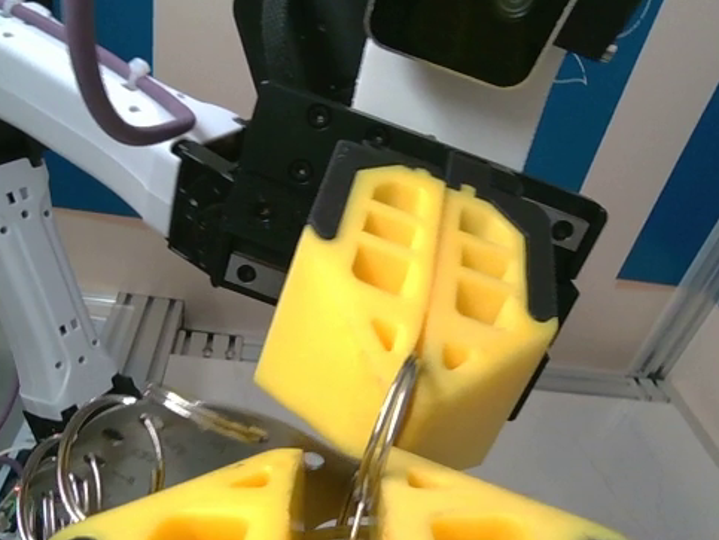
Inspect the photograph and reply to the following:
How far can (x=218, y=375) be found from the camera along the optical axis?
714 mm

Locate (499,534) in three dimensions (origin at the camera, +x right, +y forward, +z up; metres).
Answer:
(0.017, 0.072, -0.032)

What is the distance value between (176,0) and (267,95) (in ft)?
1.76

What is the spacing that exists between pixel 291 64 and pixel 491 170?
0.343 ft

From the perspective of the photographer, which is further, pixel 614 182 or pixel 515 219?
pixel 614 182

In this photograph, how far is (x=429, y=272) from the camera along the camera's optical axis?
0.11 meters

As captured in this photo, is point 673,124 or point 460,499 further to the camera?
point 673,124

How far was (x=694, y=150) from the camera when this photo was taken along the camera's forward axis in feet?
2.45

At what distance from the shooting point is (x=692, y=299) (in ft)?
2.84

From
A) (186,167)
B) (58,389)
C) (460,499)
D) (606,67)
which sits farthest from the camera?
(606,67)

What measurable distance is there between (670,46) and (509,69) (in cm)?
65.1

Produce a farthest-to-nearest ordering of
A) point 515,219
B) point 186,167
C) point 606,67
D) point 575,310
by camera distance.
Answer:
point 575,310 > point 606,67 > point 186,167 > point 515,219

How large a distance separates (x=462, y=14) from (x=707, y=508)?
77.0cm

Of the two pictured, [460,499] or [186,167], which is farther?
[186,167]

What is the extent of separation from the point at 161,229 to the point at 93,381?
24.4 cm

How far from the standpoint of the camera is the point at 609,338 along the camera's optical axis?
3.029ft

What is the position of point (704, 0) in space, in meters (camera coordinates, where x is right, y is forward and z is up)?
(0.371, 0.644, 0.290)

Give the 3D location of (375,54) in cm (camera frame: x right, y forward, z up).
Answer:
(0.4, 16.0, 5.9)

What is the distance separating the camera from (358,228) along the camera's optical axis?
4.32 inches

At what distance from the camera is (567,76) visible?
676 millimetres

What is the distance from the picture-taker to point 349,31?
0.21 metres

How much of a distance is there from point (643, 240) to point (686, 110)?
0.18m

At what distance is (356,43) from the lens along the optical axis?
0.21 meters
